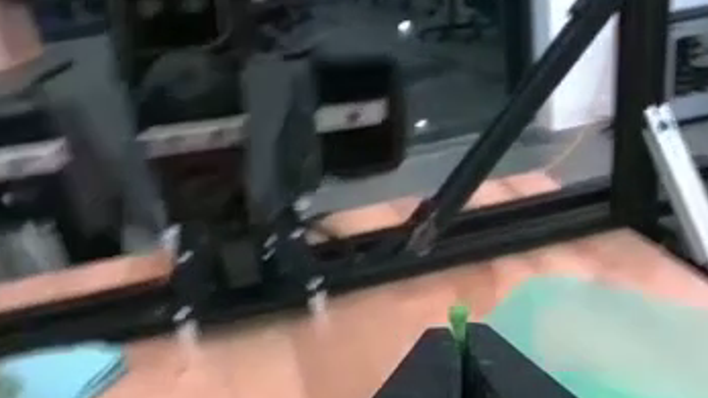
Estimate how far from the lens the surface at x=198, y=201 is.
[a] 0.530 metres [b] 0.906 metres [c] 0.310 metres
[c] 0.310 metres
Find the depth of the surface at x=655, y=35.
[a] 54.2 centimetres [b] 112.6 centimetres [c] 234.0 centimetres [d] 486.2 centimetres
[a] 54.2 centimetres
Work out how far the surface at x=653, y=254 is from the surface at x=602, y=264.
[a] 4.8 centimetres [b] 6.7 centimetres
[a] 4.8 centimetres
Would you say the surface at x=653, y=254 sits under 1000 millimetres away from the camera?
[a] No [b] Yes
[b] Yes
